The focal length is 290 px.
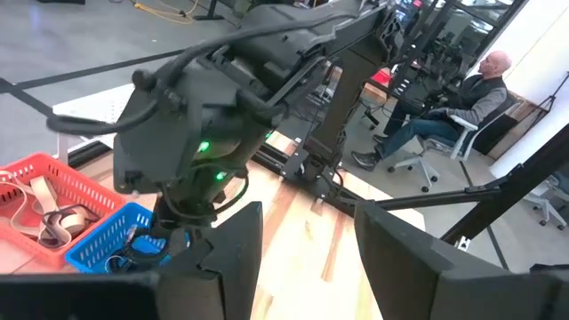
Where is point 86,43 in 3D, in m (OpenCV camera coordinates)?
(-1.805, -1.081, 2.572)

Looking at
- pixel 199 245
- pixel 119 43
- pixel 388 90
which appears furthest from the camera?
pixel 119 43

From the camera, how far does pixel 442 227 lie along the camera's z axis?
2.387 metres

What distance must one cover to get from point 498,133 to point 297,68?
17.829ft

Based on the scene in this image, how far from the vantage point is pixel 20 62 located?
6.584ft

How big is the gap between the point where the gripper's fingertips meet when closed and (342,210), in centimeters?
62.3

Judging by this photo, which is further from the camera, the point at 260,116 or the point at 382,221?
the point at 260,116

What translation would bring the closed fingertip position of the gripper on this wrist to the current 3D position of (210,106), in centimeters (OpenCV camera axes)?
(-6.0, -5.6, 8.0)

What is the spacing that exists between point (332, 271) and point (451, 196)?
0.989ft

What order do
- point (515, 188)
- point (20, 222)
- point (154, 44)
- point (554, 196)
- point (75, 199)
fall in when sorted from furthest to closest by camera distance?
point (554, 196) > point (154, 44) > point (515, 188) > point (75, 199) > point (20, 222)

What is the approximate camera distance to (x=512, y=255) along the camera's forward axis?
2664 mm

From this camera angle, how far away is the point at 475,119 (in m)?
2.081

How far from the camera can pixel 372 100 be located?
5.859 ft

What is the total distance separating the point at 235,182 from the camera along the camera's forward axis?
24.99 inches

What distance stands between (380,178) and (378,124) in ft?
3.400

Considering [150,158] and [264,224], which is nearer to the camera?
[150,158]

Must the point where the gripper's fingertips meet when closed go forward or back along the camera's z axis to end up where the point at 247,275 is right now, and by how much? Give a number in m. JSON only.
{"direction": "back", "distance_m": 0.031}

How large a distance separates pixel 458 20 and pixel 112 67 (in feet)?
13.088

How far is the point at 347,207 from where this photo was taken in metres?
0.708

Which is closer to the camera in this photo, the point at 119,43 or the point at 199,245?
the point at 199,245

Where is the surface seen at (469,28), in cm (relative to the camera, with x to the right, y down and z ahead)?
(231.8, -170.4, 359.9)

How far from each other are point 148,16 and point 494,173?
525.1 centimetres

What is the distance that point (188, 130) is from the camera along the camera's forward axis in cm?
17.7

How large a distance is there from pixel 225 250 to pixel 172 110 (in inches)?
5.34

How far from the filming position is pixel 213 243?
0.071m

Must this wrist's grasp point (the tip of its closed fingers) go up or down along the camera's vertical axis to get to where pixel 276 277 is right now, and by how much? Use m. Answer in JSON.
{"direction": "down", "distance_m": 0.178}

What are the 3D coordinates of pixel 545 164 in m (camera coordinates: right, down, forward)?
(0.469, 0.002, 0.516)
